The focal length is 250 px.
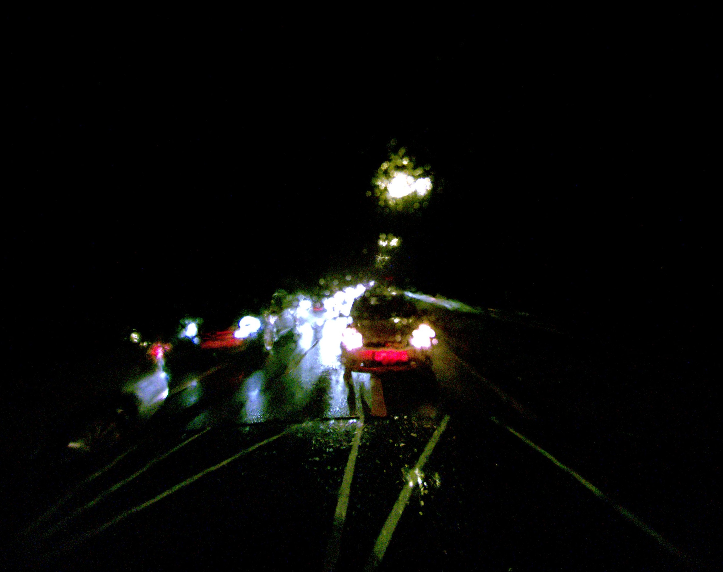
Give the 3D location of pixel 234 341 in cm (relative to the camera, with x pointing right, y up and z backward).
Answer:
(-283, -117, -559)

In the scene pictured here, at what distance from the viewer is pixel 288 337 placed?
8826 mm

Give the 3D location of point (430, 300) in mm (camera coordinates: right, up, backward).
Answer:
(3884, -648, -14670)

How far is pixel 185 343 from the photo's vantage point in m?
5.43

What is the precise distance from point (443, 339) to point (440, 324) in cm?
245

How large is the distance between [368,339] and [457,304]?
7076 millimetres

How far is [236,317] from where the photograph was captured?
5.95 meters

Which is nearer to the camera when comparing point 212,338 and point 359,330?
point 359,330

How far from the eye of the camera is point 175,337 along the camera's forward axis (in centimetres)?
533

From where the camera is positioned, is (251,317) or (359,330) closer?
(359,330)

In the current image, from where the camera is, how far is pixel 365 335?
4.40m

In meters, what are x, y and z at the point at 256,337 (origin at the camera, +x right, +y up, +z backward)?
(-2.49, -1.13, -5.94)

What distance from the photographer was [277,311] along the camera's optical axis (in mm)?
7143

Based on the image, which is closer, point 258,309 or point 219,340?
point 219,340

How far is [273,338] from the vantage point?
6.62 m

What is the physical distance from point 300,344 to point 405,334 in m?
4.45

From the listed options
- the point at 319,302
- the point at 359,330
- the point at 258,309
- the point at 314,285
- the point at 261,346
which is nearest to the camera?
the point at 359,330

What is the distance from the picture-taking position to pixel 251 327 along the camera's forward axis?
233 inches

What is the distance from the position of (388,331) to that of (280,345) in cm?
460

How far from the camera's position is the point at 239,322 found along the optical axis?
19.3 ft

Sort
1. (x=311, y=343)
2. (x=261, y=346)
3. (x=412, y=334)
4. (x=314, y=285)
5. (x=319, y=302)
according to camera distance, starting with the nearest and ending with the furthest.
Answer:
(x=412, y=334) → (x=261, y=346) → (x=311, y=343) → (x=319, y=302) → (x=314, y=285)

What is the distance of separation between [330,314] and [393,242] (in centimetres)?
4027

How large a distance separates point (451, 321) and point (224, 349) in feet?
26.3
